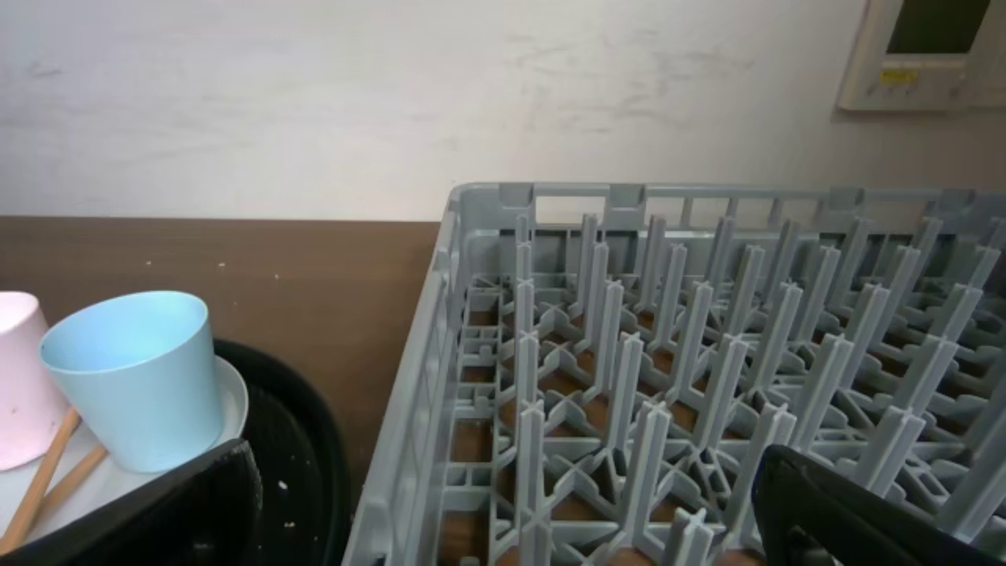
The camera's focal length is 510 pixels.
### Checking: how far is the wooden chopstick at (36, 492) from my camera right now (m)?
I'd estimate 0.249 meters.

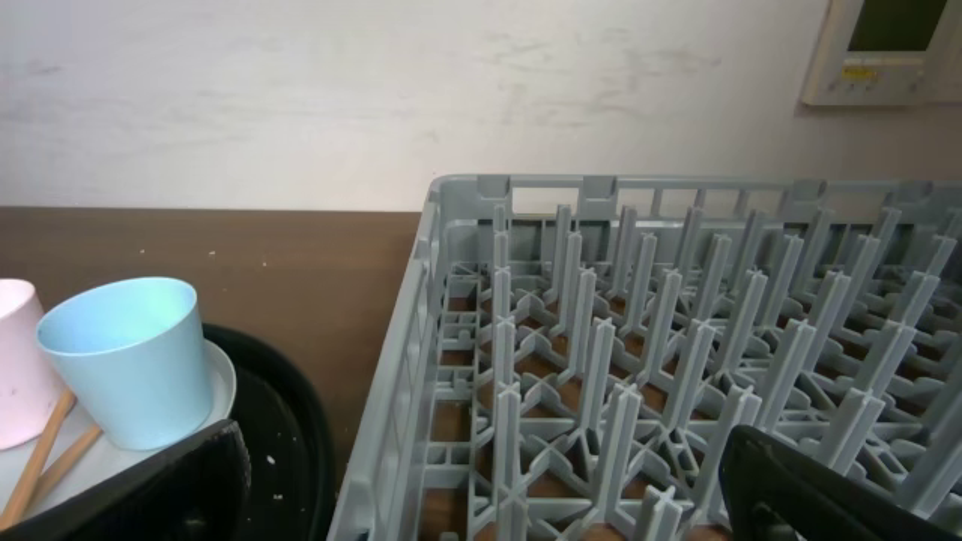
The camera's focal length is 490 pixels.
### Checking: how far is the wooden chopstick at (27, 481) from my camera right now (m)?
I'd estimate 0.246 meters.

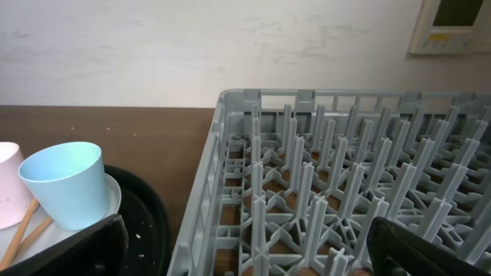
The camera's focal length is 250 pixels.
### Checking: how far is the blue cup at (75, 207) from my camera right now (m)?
I'd estimate 0.270 meters.

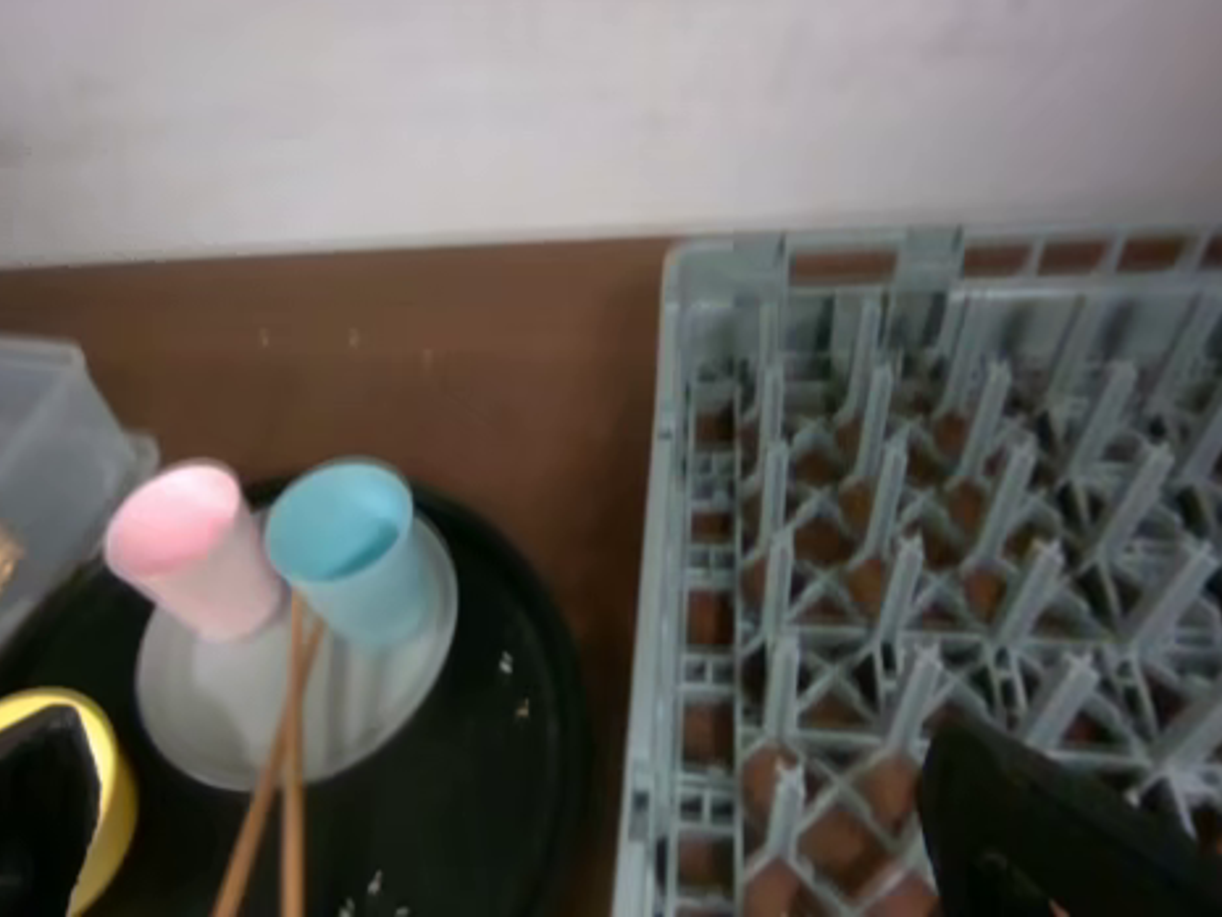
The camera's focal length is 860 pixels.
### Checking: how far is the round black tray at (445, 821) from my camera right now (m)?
I'd estimate 0.412 meters.

